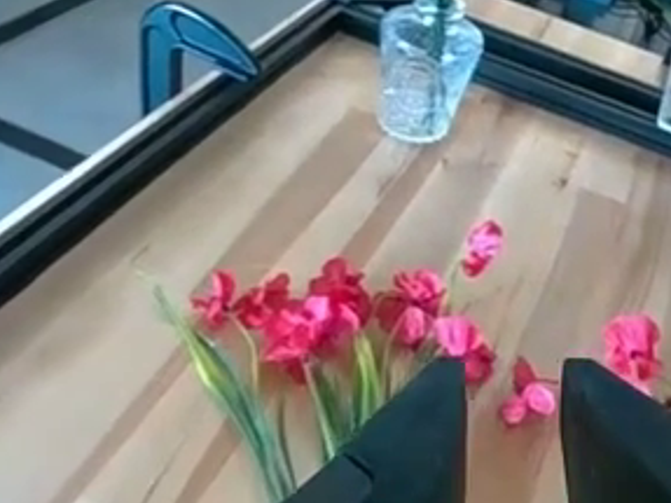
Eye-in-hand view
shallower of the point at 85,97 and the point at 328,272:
the point at 328,272
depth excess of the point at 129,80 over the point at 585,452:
80.1 inches
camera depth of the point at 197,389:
14.7 inches
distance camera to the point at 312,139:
21.1 inches
